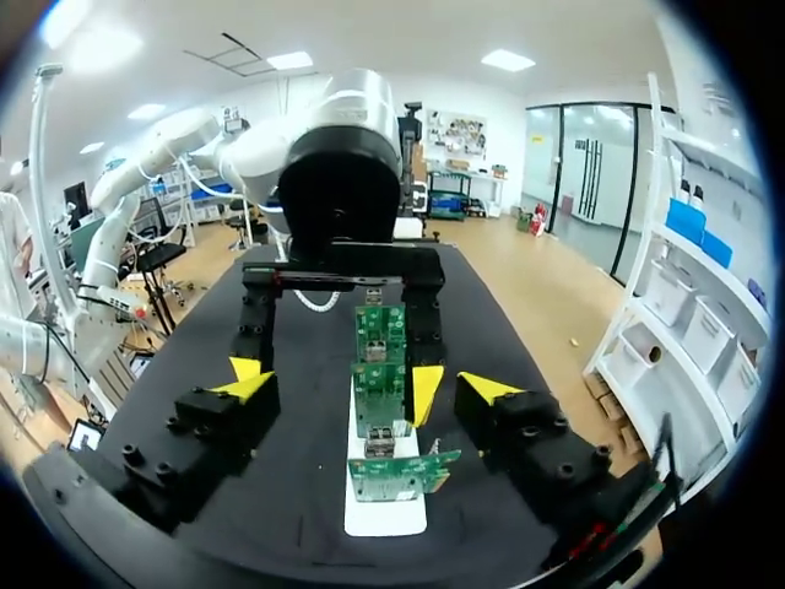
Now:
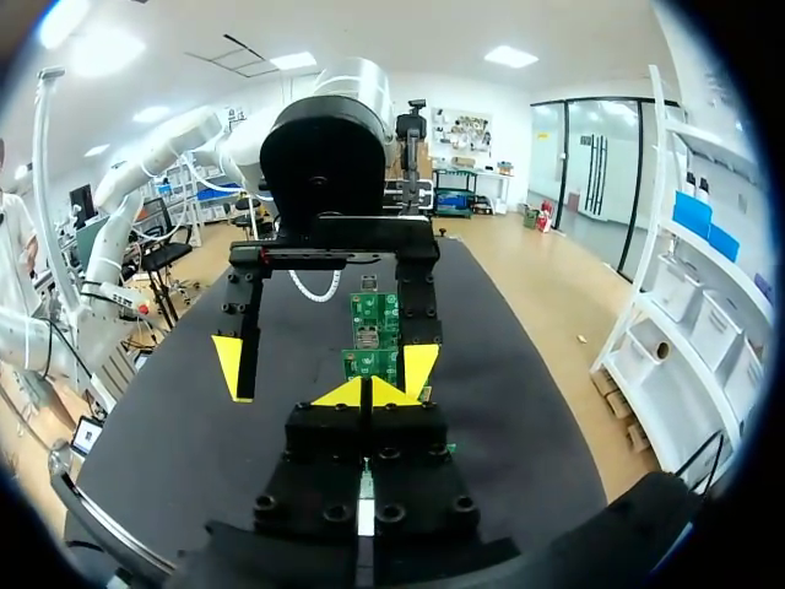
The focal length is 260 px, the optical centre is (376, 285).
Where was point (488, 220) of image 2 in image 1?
[482, 223]
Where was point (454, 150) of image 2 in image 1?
[448, 152]
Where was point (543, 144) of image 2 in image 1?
[538, 147]
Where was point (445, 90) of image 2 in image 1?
[441, 92]
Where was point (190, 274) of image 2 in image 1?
[184, 275]
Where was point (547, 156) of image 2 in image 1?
[541, 159]
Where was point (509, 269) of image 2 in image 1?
[502, 272]
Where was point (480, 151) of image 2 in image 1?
[474, 154]
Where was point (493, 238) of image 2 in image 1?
[486, 242]
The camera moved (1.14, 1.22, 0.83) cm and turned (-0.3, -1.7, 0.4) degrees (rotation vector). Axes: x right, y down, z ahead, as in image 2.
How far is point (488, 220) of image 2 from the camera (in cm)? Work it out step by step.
Same point in image 1: (482, 223)
Lens distortion: too large to triangulate
Depth by eye ≈ 362.6 cm
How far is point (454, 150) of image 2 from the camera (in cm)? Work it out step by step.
Same point in image 1: (448, 152)
Lens distortion: too large to triangulate
Depth by eye ≈ 365.6 cm
